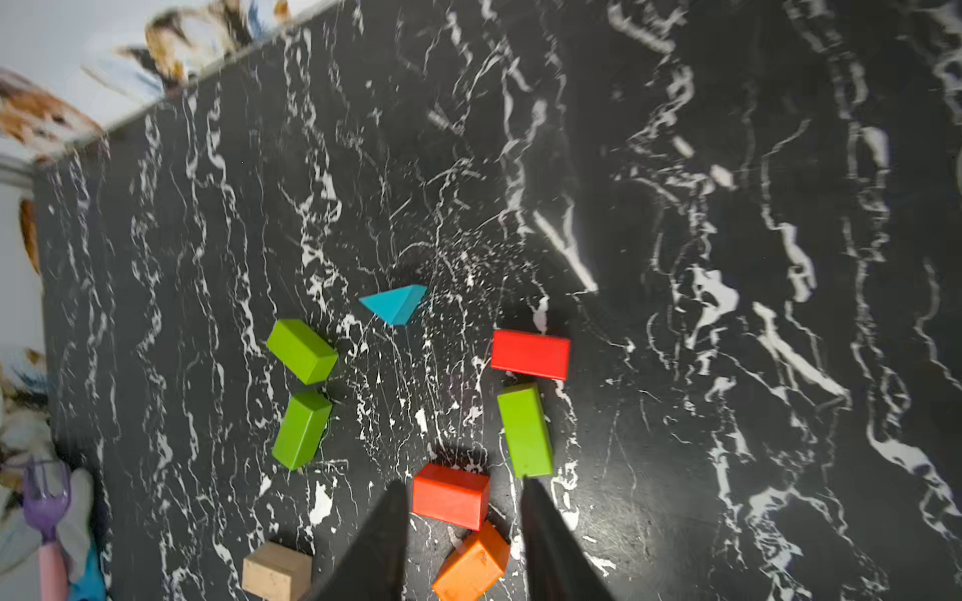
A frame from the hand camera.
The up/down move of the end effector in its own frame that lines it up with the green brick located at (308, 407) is 137 mm down.
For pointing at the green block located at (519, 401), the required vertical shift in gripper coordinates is down.
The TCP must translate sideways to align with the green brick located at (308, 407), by 155 mm to the left.
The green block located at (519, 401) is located 168 mm from the end effector's fingertips.
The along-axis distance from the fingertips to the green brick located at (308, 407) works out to 180 mm.
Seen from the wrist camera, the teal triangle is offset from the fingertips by 70 mm to the left.
